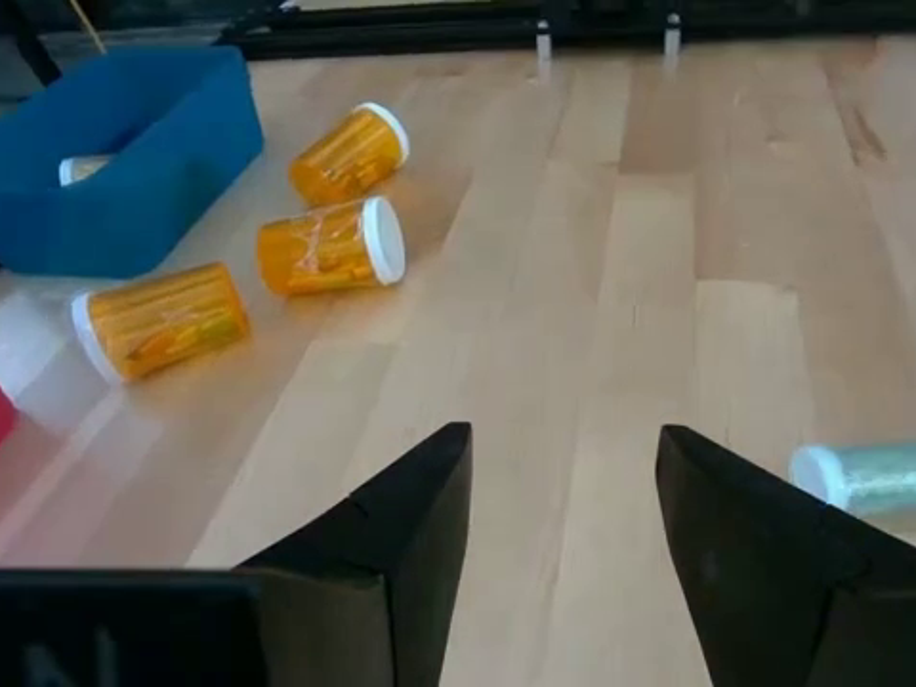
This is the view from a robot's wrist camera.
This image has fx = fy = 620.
To grab the blue bin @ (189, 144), do I steer left or right?
left
how far till the fingertips are even with the blue bin
(in mm) No need to be exact.
314
In the wrist-mounted camera's frame, is an up or a down shift needed to point at the blue bin?
up
